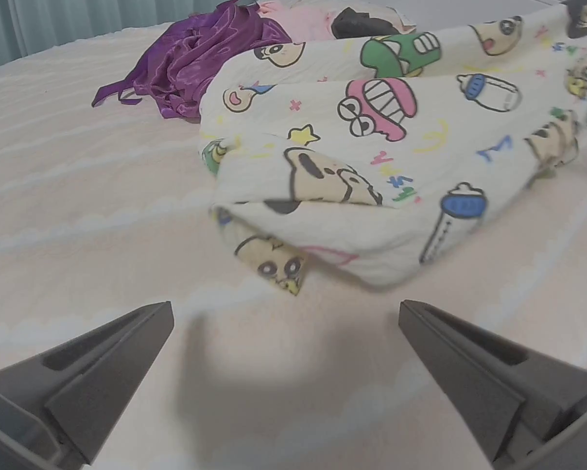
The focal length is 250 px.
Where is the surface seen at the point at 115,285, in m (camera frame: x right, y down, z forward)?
(-0.101, 0.033, 0.127)

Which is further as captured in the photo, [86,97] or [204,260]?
[86,97]

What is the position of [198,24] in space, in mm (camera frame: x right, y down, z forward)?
(-129, -278, 250)

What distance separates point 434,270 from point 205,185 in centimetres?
16.8

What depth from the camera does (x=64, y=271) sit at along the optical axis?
0.125 meters

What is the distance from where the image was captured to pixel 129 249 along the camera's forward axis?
0.141 meters

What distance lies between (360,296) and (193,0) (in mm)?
1569

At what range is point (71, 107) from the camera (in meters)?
0.249

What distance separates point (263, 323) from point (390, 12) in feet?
3.314

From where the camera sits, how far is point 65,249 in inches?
5.24

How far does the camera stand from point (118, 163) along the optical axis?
18.7 centimetres

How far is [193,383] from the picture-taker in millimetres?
105

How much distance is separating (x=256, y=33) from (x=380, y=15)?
2.312ft

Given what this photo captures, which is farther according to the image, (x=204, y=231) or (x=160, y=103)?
(x=160, y=103)

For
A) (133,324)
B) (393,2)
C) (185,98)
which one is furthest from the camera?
(393,2)

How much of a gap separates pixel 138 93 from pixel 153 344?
1.094ft

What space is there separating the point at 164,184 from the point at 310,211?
135 millimetres

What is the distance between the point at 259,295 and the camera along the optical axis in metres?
0.135

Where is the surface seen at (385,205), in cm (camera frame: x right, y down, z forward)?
(3.8, -1.1, 10.0)

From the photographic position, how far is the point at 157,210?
16.2 centimetres

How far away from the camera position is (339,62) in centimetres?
14.6

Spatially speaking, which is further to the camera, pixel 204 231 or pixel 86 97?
pixel 86 97

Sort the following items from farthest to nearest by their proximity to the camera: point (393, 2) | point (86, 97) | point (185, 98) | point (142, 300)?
1. point (393, 2)
2. point (86, 97)
3. point (185, 98)
4. point (142, 300)
